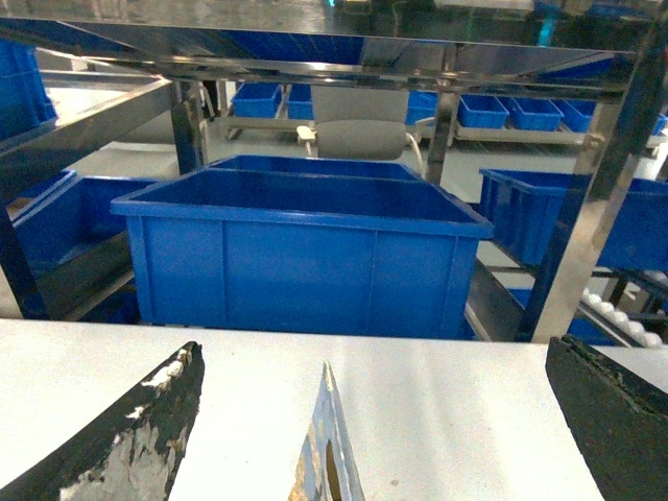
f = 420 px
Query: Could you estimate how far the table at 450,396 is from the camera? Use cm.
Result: about 42.5cm
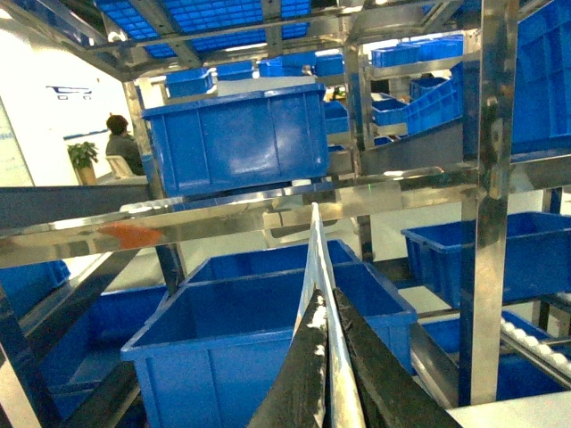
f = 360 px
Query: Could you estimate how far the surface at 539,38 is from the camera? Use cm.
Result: about 43.7cm
